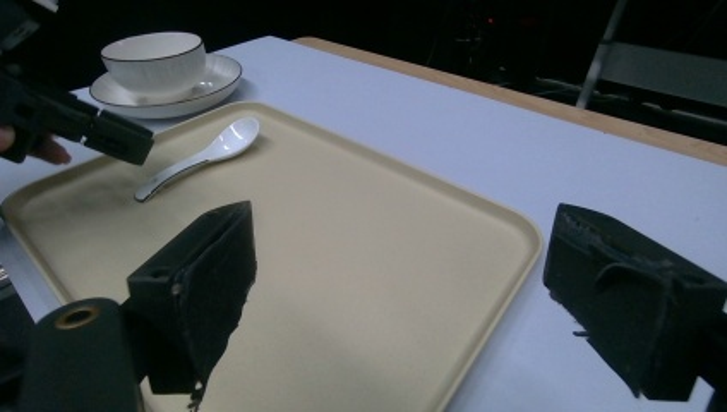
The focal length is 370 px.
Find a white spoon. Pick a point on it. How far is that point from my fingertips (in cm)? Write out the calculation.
Where the fingertips would meet: at (392, 227), depth ≈ 11.2 cm
White spoon: at (239, 134), depth ≈ 38.6 cm
Ahead = object depth - fingertip depth = 38.6 - 11.2 = 27.4 cm
Right of the fingertips ≈ -13.7 cm
Down from the fingertips ≈ -8.0 cm
Straight-line distance = √(ahead² + right² + down²) = √(27.4² + (-13.7)² + (-8.0)²) = 31.7 cm
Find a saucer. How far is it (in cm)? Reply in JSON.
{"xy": [129, 105], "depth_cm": 41.9}
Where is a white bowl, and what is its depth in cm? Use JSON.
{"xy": [155, 60], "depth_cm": 40.9}
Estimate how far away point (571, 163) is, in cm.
37.6
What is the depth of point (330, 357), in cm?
21.8
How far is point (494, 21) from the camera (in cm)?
173.9
